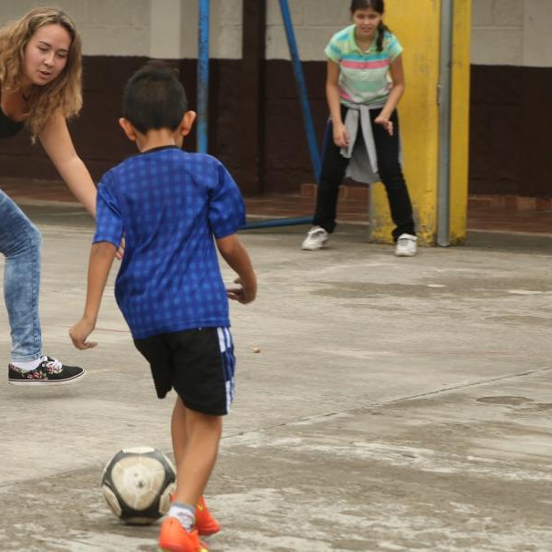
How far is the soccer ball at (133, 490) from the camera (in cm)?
473.0
